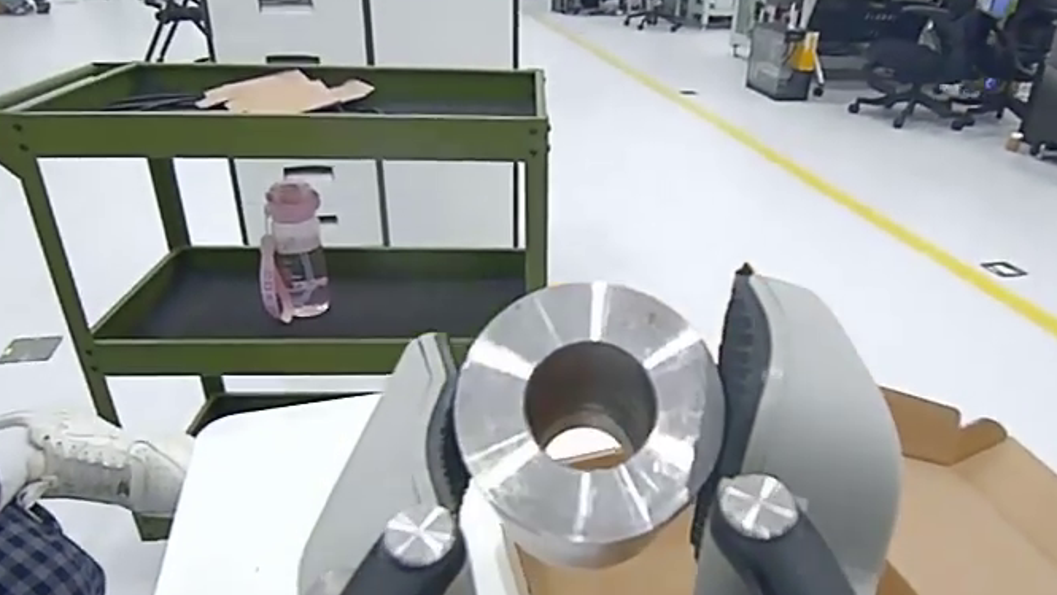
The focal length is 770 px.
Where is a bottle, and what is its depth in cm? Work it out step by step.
Pixel: (291, 250)
Edges: (285, 180), (297, 318)
Span in pixels = √((297 − 285)² + (318 − 180)²) = 139 px
Real span ≈ 21.5 cm
Depth = focal length × real span ÷ span in pixels = 770 × 21.5 ÷ 139 = 119.1 cm
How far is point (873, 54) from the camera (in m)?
4.307
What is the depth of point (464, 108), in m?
1.134
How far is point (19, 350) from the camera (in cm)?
181.1
